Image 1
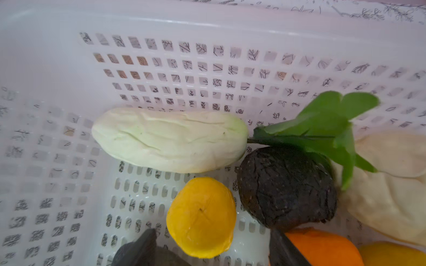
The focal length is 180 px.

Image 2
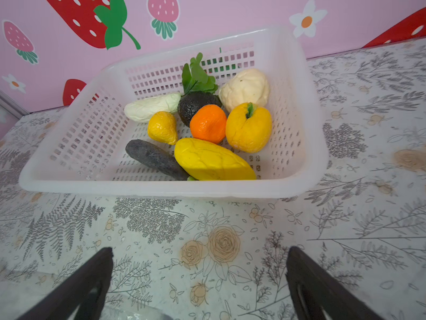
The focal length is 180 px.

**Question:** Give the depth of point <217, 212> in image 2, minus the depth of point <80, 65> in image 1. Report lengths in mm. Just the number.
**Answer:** 116

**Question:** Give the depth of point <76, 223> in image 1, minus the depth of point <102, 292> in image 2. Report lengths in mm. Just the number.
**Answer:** 70

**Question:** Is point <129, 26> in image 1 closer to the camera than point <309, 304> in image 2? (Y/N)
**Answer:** N.

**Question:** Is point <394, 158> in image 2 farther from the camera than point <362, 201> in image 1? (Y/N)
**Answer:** Y.

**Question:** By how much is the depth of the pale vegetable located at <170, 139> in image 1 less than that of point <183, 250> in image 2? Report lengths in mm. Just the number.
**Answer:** 85

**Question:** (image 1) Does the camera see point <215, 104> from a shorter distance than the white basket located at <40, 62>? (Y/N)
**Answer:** N.

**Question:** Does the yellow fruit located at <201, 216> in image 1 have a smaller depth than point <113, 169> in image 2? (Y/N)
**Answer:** Y.

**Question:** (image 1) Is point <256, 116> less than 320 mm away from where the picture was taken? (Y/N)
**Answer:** Y.

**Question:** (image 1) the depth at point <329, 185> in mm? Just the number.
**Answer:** 128

